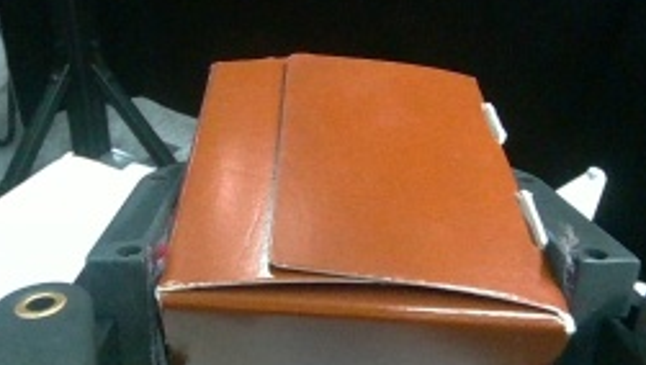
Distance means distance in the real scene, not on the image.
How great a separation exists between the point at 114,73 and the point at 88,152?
0.781ft

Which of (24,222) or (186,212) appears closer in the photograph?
(186,212)

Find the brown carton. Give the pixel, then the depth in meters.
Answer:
(356, 253), 0.077 meters

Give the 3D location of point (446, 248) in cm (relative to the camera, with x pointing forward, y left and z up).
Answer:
(7.9, -1.7, -0.9)

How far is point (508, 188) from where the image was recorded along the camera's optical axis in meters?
0.092

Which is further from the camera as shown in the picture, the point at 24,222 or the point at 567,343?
the point at 24,222

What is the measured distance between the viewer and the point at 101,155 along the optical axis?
157.0cm

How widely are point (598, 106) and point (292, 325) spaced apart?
1.180 meters

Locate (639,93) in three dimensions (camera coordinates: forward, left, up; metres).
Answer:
(1.064, -0.577, 0.163)

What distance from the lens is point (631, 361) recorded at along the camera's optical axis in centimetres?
7.3

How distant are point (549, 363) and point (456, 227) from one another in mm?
22

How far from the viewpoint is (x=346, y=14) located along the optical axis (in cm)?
124.3

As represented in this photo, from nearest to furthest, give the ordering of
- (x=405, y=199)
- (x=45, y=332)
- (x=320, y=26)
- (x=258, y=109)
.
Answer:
1. (x=45, y=332)
2. (x=405, y=199)
3. (x=258, y=109)
4. (x=320, y=26)

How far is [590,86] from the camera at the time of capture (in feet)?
3.658

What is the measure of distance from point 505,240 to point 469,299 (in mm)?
13

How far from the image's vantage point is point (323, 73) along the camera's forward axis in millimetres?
122

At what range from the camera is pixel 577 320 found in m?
0.078

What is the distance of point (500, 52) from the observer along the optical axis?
3.784ft
